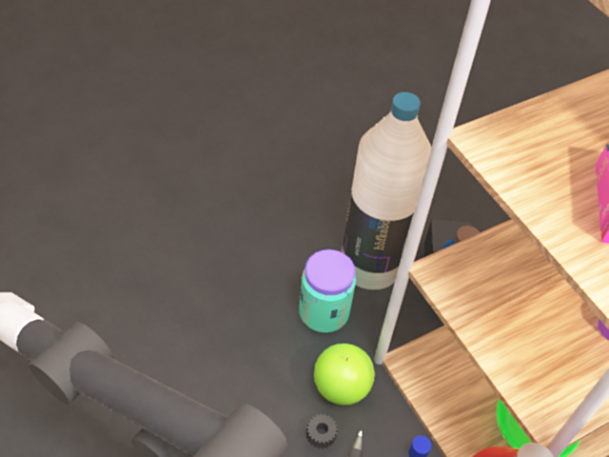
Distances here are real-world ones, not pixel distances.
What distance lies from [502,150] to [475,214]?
0.509 meters

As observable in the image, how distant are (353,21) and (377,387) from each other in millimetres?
736

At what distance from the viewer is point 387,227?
965 mm

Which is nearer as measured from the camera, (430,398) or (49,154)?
(430,398)

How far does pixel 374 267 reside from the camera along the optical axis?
1.034m

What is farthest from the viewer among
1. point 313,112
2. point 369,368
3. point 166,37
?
point 166,37

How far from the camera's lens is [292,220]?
1.143 meters

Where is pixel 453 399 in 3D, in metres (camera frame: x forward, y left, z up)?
(0.973, -0.186, -0.214)

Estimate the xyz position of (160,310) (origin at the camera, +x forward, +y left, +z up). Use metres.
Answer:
(1.037, 0.192, -0.110)

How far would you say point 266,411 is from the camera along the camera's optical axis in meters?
0.958

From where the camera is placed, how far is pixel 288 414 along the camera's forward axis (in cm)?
95.8

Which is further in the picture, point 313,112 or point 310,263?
point 313,112

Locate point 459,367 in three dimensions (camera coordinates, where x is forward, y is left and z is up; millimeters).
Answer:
(1002, -199, -178)

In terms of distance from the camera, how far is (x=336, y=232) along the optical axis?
113.4cm

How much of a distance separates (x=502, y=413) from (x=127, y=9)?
3.165ft

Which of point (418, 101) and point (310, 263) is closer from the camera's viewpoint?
point (418, 101)

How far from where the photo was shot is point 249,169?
1.199 metres

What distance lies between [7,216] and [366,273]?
0.521m

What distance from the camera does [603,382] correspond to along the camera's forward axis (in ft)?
1.950

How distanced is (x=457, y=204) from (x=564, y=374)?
1.469 feet

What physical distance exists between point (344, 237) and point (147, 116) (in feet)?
1.373

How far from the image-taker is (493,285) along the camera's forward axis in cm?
83.4

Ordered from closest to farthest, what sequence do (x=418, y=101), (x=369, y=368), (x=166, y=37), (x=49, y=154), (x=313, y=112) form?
(x=418, y=101), (x=369, y=368), (x=49, y=154), (x=313, y=112), (x=166, y=37)
